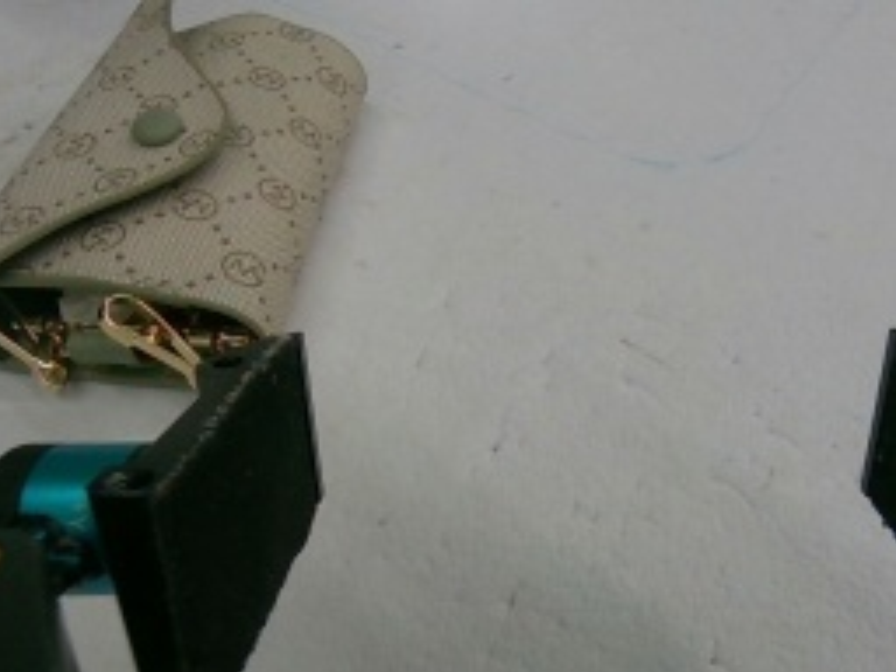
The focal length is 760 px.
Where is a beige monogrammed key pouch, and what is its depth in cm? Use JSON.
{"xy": [127, 264], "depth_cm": 14.4}
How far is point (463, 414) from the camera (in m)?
0.162
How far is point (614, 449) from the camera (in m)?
0.161
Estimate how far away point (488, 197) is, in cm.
20.4
